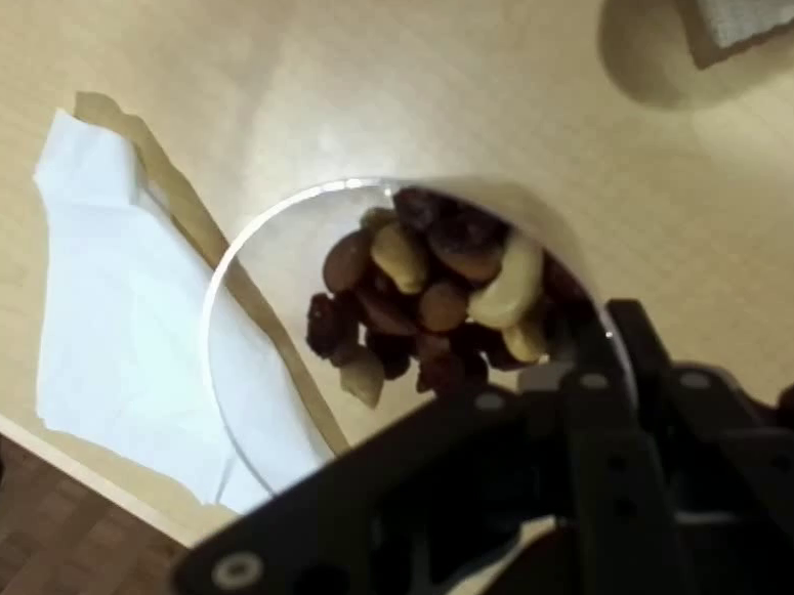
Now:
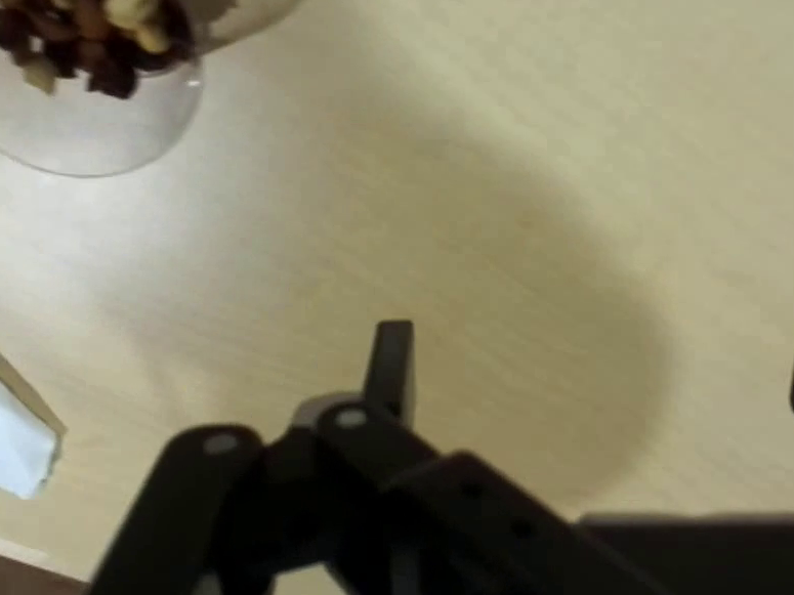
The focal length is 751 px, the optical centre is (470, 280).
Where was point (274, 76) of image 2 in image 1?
[686, 194]
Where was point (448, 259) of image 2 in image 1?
out of view
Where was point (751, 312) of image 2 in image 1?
out of view
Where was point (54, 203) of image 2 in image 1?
hidden
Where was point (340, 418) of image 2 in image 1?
on the gripper
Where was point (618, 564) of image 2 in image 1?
on the gripper
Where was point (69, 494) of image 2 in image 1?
hidden
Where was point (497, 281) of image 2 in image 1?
out of view
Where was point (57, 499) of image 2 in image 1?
hidden
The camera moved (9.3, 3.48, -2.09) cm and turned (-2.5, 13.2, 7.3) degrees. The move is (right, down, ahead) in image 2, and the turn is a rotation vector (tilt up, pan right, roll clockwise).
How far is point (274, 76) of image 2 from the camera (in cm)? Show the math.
Same point in image 1: (686, 194)
Lens distortion: small
Without the rotation = (686, 194) rotated by (2.5, -13.2, -7.3) degrees = (494, 149)
Shift in x = 494 − 274 = 220 px
Pixels from centre = 494 − 470 = 24 px
Depth = (focal length × move right − pixels from centre × move ahead) ÷ shift = (751 × 9.3 − 24 × (-2.09)) ÷ 220 = (6984.3 − (-50.16)) ÷ 220 = 7034.46 ÷ 220 = 32.0 cm
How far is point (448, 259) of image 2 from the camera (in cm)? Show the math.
Same point in image 1: out of view, so can't triangulate
Depth ≈ 37.0 cm
